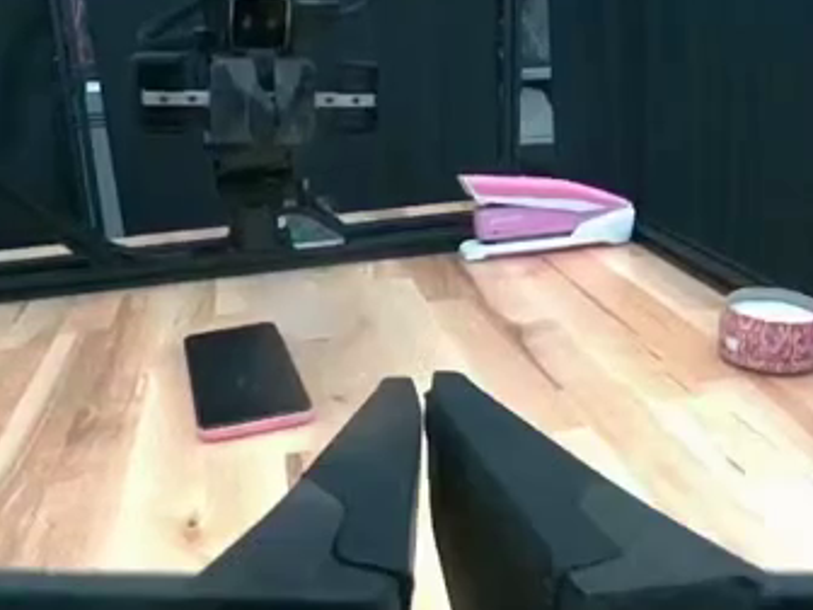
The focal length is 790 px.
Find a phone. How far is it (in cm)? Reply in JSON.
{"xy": [245, 378], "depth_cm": 53.9}
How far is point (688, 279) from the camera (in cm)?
66.1
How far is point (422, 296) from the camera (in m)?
0.669
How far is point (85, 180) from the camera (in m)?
1.422
